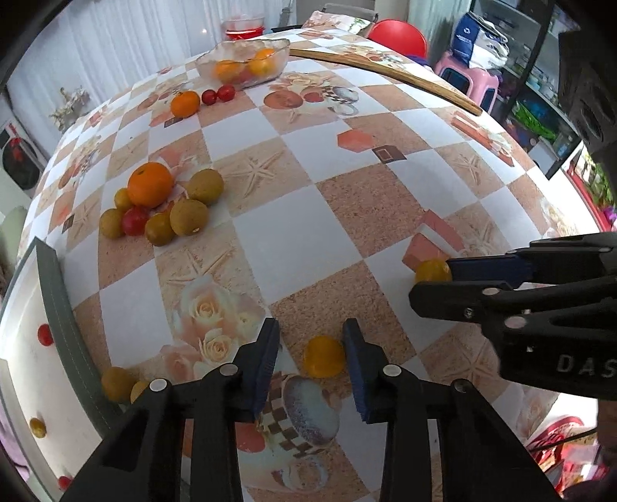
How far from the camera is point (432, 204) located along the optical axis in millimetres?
160

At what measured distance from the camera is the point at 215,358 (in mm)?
119

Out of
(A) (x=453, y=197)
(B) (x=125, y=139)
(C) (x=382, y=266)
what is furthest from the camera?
(B) (x=125, y=139)

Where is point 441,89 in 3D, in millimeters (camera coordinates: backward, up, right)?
(-225, 239, 179)

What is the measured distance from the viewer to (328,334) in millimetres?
126

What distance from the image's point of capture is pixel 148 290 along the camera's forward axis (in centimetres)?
13.4

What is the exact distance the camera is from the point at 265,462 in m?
0.096

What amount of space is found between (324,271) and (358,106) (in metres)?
0.190

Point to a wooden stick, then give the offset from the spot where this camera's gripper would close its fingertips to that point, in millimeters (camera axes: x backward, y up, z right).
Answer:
(386,73), offset (-117, 306, 108)

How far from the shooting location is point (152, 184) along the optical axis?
142 millimetres

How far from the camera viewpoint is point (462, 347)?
0.393 feet

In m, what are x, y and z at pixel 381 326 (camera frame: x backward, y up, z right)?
(-0.126, -0.035, 0.040)

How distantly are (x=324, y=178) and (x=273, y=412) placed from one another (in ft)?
0.513

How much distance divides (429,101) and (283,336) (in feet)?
1.039

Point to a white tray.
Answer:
(23, 348)

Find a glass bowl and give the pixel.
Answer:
(244, 62)

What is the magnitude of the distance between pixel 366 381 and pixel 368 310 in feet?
0.193

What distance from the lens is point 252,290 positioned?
0.135m

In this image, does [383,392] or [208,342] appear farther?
[208,342]

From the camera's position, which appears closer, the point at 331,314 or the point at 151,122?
the point at 331,314
